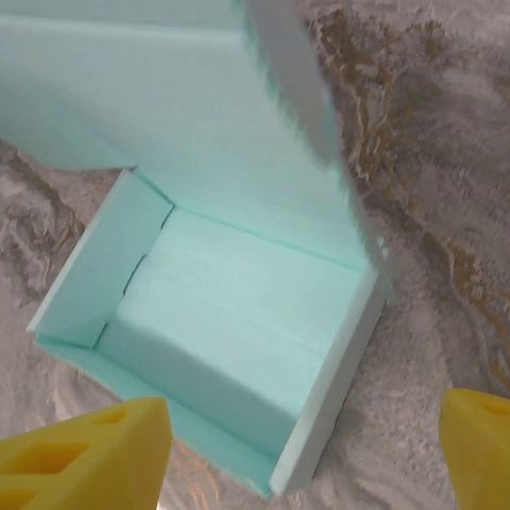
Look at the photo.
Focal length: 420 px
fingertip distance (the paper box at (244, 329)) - 5 in
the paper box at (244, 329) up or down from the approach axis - down
